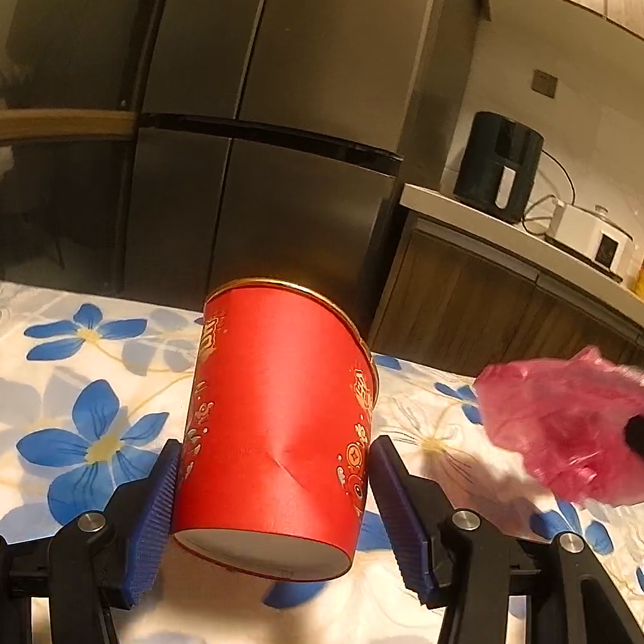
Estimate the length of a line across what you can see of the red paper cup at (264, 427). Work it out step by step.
Physical size ≈ 5.5 cm
Endpoints: (187, 416), (368, 443)
Size in the image = √((368 - 187)² + (443 - 416)²) = 183 px
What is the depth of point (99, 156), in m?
0.899
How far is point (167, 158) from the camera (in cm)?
84.0
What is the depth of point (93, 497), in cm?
15.9
